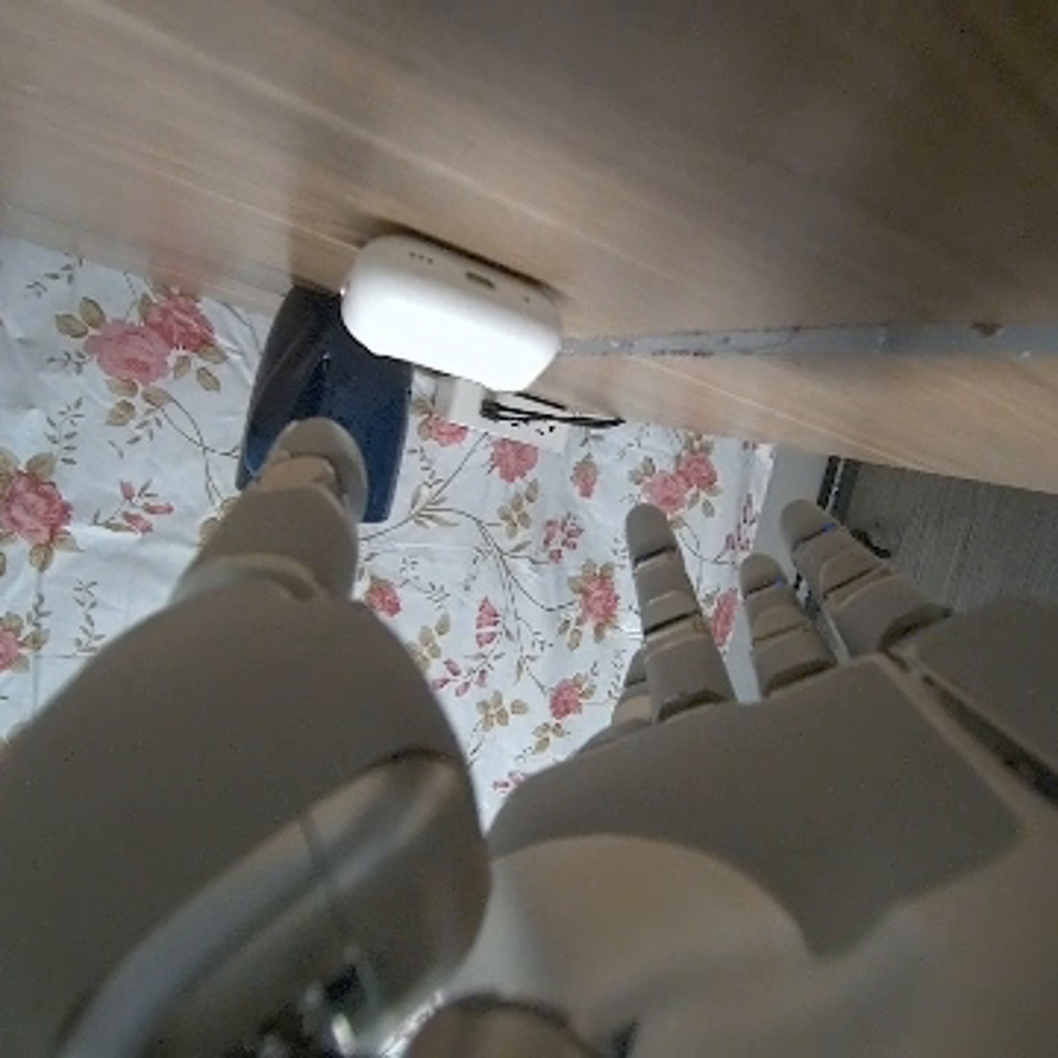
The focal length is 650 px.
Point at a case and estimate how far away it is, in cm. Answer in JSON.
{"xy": [448, 307], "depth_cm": 17.0}
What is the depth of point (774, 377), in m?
0.222
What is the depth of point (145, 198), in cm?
22.5
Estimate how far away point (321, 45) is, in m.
0.087
